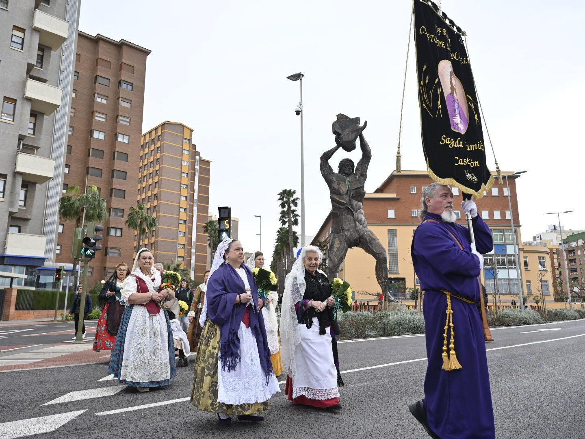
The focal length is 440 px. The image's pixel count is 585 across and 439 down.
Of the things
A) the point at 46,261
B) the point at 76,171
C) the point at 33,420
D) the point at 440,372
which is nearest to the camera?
the point at 440,372

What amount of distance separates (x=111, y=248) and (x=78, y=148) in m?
13.3

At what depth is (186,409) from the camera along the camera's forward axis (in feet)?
16.8

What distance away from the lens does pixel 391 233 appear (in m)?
62.6

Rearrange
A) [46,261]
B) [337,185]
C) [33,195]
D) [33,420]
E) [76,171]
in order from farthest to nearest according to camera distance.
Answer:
1. [76,171]
2. [46,261]
3. [33,195]
4. [337,185]
5. [33,420]

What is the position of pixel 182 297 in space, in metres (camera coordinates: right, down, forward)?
(-2.73, 1.93, 10.81)

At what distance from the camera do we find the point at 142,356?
6215mm

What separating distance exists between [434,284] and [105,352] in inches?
395

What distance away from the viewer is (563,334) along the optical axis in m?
15.7

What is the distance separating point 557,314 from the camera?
28.6m

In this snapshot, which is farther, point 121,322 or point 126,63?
point 126,63

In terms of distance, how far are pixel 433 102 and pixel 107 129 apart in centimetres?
5933

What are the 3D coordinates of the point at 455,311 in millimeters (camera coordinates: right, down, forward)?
(1226, 691, 3302)

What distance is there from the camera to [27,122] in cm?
2995

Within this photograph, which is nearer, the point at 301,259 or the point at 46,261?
the point at 301,259

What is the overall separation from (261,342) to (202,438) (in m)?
1.21

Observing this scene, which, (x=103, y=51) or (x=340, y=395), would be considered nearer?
(x=340, y=395)

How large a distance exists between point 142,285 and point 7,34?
31816mm

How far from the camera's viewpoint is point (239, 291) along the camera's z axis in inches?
194

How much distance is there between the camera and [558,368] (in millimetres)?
7956

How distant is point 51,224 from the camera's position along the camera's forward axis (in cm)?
3636

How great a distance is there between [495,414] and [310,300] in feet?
8.01

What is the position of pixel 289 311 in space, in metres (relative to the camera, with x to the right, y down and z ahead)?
(-0.04, 1.24, 5.93)
